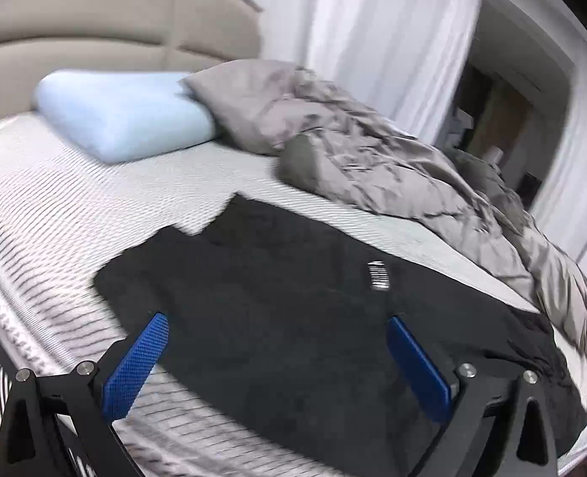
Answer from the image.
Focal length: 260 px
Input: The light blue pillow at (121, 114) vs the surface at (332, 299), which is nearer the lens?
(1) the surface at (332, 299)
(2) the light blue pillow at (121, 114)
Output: 1
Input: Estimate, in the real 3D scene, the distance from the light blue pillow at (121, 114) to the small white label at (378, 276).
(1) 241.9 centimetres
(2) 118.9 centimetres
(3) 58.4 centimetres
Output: 3
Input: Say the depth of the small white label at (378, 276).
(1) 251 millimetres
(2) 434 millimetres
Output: 2
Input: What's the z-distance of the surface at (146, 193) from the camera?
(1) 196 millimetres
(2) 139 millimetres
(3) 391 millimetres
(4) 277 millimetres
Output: 3
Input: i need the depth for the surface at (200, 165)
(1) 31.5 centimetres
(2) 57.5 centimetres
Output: 2
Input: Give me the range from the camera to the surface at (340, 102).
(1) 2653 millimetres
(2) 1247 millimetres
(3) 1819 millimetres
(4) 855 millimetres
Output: 4
